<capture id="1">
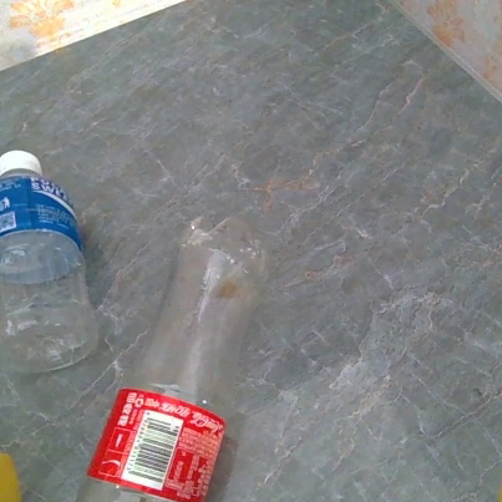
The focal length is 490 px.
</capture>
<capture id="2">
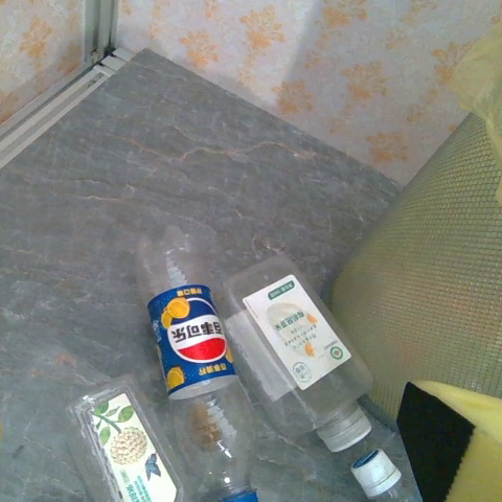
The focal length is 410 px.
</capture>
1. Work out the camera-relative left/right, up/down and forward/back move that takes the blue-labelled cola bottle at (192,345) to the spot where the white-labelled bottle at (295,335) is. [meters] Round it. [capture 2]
right: 0.09 metres / up: 0.00 metres / forward: 0.03 metres
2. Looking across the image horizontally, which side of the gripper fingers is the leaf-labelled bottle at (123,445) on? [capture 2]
left
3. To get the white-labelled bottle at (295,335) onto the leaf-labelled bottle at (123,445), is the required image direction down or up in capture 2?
down
